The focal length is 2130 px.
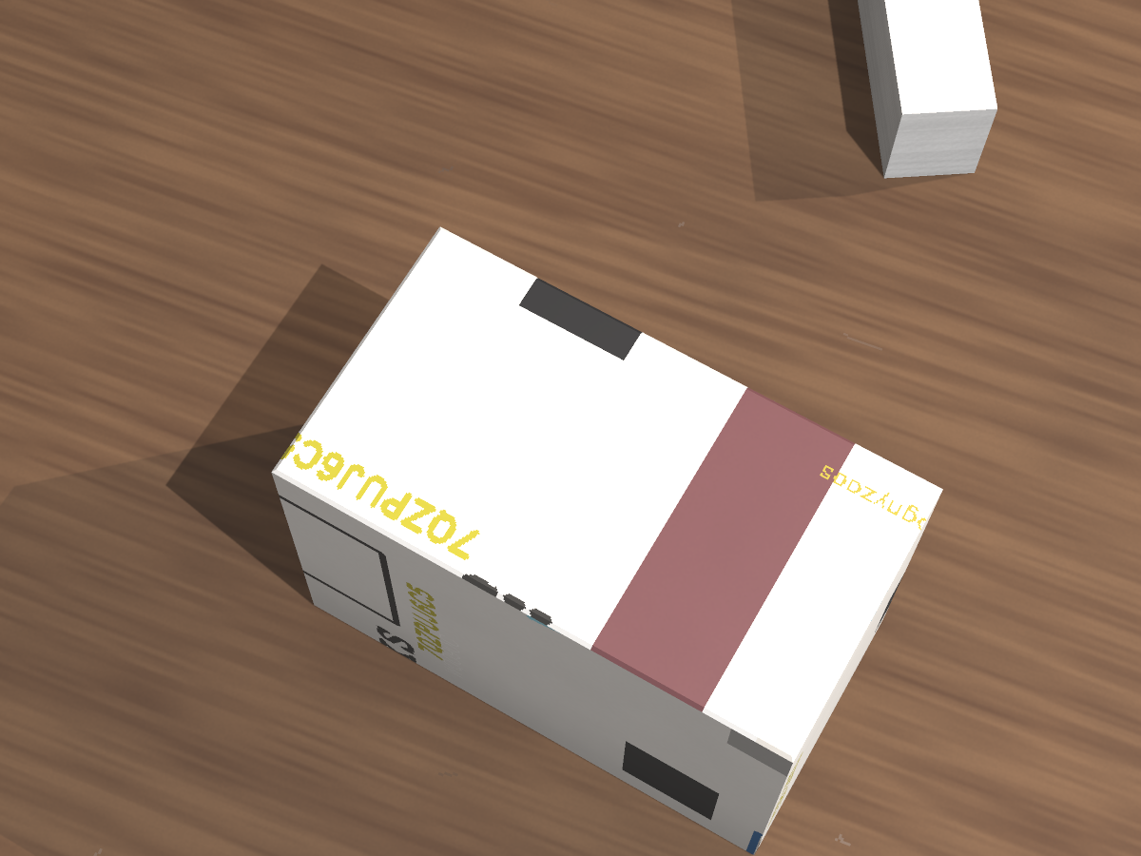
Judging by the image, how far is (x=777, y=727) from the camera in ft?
1.30

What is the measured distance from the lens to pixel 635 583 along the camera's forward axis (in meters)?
0.41

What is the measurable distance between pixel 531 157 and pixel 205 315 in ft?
0.30

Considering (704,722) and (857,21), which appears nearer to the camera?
(704,722)

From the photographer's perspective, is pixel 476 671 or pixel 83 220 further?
pixel 83 220

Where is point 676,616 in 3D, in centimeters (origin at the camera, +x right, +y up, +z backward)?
(2.0, -3.6, -40.3)

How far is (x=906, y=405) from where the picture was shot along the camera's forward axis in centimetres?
51.2

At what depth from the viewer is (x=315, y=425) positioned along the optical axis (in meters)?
0.42

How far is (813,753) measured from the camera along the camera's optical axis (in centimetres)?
47.8

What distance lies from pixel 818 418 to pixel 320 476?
0.14 m

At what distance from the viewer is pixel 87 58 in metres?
0.55

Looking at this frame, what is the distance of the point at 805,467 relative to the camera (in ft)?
1.36

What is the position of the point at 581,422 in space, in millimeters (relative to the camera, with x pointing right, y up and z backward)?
(2, 1, -419)

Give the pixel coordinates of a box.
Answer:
[598,535]

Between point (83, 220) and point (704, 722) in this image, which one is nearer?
point (704, 722)

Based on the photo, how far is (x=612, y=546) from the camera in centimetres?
40.9

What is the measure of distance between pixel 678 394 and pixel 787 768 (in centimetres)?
7.7

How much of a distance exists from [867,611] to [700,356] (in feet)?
0.42
